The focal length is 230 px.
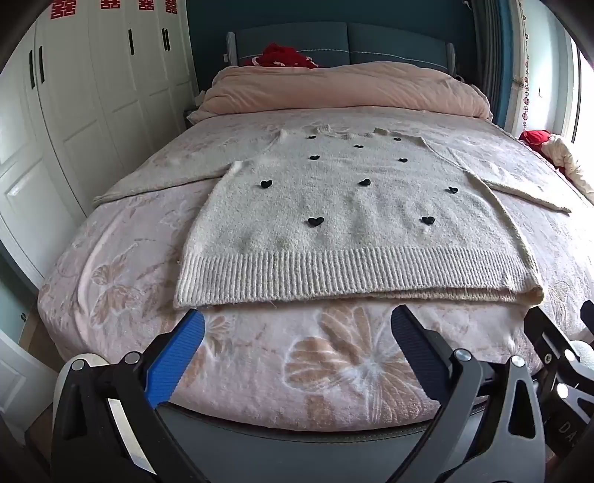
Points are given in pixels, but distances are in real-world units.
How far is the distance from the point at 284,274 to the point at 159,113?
5.810 ft

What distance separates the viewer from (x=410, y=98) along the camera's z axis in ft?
3.031

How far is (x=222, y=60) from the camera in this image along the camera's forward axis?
150.7cm

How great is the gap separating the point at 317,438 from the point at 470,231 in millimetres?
296

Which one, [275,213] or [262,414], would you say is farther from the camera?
[275,213]

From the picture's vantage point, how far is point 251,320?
0.646 feet

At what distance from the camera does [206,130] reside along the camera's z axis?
749mm

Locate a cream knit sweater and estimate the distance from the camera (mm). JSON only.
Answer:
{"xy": [349, 208], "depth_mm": 297}

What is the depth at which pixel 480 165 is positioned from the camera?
0.428 m

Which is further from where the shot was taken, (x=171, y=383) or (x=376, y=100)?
(x=376, y=100)

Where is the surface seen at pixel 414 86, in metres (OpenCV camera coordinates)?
(0.646, -0.879, 0.930)

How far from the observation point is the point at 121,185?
1.481 feet

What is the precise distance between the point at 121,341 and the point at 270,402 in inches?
6.65

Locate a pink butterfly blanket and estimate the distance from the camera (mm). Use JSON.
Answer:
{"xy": [334, 363], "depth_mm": 167}

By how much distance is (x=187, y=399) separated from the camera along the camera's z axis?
0.490 feet

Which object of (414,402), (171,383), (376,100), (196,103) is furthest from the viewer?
(196,103)

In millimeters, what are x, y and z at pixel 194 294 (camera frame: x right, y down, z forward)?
(-102, 50, 207)

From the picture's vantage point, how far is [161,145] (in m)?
1.380

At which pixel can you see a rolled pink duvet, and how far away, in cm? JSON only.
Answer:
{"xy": [345, 88], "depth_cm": 87.6}

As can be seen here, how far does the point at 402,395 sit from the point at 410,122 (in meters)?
0.915
